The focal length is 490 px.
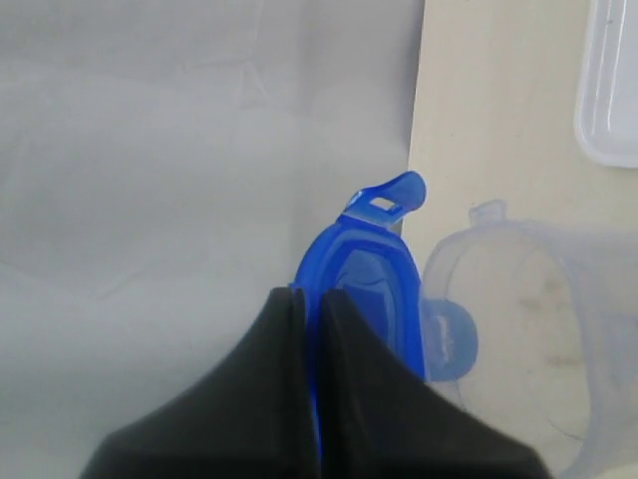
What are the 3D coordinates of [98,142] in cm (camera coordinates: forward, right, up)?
(43.3, -19.2, 6.6)

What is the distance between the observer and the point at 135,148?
1.453ft

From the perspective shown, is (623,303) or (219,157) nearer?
(623,303)

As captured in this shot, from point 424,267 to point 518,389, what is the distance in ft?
0.515

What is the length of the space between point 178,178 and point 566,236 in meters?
0.326

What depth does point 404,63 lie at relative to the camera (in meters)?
0.520

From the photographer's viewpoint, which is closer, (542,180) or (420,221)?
(542,180)

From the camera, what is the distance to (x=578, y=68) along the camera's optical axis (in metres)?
0.323

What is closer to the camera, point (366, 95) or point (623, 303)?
point (623, 303)

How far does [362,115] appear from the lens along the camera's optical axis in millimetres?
512

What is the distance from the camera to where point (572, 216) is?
12.89 inches

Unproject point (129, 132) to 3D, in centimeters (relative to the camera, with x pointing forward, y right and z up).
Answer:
(43.9, -16.7, 7.6)

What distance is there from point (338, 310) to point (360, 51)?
0.441 metres

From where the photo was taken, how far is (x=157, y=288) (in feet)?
1.530

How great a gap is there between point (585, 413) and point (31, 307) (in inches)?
17.37

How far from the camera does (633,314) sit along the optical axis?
11.31 inches

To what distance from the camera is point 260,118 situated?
47.7cm

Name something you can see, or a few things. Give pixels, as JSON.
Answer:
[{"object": "blue lid", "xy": [371, 261]}, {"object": "clear container", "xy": [543, 310]}]
